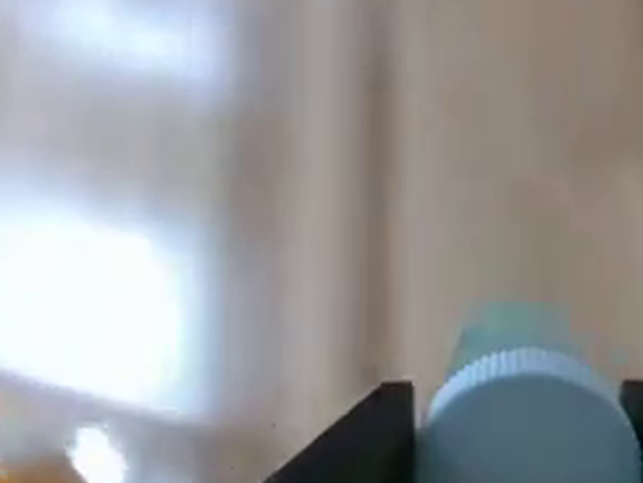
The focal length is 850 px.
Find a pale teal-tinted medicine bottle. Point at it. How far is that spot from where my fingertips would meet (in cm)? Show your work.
Where the fingertips would meet: pixel (528, 425), depth: about 11.0 cm
Pale teal-tinted medicine bottle: pixel (520, 465), depth: about 9.2 cm
Forward = object depth - fingertip depth = 9.2 - 11.0 = -1.8 cm
Right of the fingertips: about -0.2 cm
Down from the fingertips: about 0.1 cm
Total distance = sqrt(forward^2 + right^2 + down^2) = sqrt((-1.8)^2 + (-0.2)^2 + 0.1^2) = 1.8 cm
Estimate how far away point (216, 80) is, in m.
0.359
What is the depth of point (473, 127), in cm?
28.4
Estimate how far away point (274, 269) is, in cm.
31.5
